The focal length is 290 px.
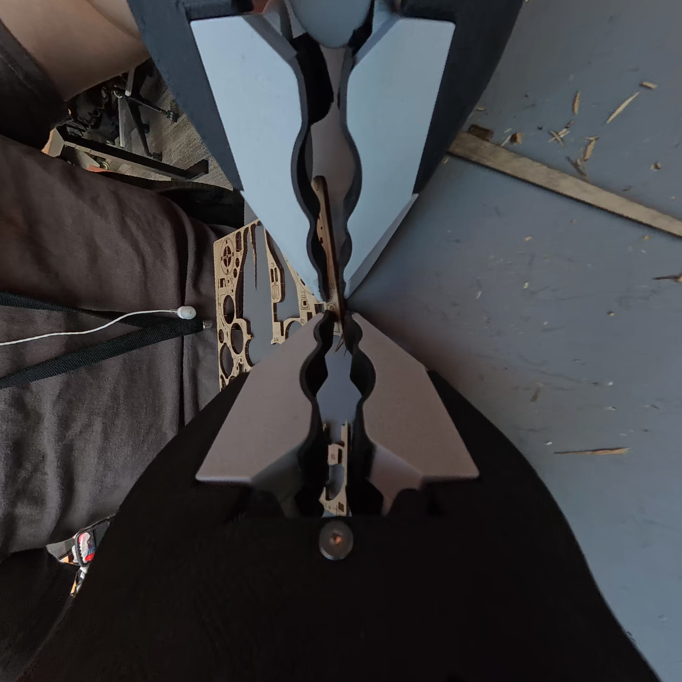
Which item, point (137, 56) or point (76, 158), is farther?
point (76, 158)

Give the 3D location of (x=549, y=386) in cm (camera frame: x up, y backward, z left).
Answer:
(-1.6, -9.8, -7.2)

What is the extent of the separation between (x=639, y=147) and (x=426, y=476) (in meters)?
0.107

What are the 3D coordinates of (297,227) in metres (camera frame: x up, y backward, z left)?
(0.044, -0.109, 0.017)

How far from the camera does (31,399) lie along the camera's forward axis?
21.4cm

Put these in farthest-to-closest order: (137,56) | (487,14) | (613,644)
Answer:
(137,56), (487,14), (613,644)

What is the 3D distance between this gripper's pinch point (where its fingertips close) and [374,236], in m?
0.052

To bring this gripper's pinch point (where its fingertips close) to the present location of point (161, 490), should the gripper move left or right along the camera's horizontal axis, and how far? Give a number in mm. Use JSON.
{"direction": "left", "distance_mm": 37}

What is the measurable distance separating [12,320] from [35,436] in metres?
0.087

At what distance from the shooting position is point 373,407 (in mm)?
82

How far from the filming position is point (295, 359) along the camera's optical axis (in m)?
0.101

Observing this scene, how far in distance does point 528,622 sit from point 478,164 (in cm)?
12.8

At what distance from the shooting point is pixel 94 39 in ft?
0.743

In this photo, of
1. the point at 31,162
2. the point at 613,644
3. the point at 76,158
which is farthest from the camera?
the point at 76,158

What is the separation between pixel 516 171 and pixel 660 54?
38mm

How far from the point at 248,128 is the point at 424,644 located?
4.76 inches

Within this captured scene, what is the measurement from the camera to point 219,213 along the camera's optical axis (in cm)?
53.7

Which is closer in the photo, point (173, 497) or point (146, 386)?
point (173, 497)

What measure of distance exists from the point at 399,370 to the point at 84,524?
1.085 ft

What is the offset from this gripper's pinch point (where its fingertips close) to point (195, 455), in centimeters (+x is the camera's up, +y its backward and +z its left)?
(-4.1, 8.4, 3.4)

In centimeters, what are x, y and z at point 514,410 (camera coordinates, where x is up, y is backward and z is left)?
(-2.6, -10.6, -6.4)

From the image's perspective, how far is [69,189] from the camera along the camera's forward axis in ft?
0.787

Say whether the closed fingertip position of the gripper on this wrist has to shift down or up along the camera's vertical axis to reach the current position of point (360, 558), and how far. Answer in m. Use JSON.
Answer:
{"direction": "down", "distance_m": 0.050}

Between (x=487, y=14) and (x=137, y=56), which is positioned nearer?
(x=487, y=14)

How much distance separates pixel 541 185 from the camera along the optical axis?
9.3 cm

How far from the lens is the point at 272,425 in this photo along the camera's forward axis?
7.7 cm

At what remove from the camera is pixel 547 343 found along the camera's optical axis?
98 millimetres
